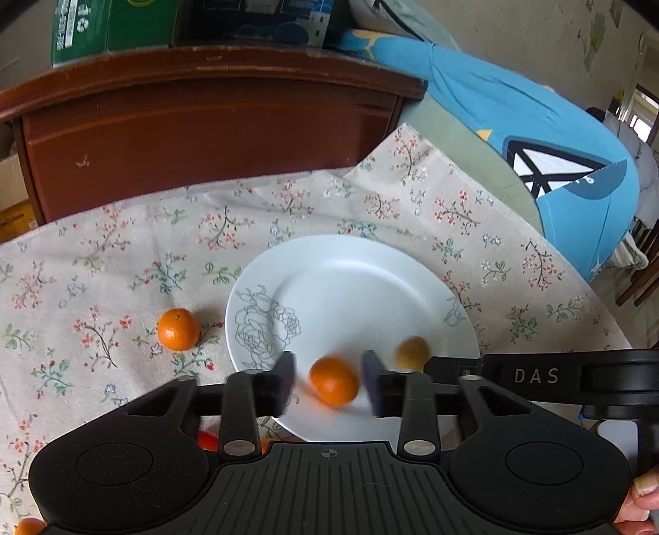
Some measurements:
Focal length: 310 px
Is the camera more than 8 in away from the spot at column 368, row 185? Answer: Yes
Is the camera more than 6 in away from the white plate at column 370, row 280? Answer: Yes
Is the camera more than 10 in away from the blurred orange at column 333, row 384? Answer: No
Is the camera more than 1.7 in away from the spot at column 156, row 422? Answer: Yes
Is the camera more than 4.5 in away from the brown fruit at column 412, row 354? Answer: Yes
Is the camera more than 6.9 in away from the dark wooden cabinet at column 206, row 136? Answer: Yes
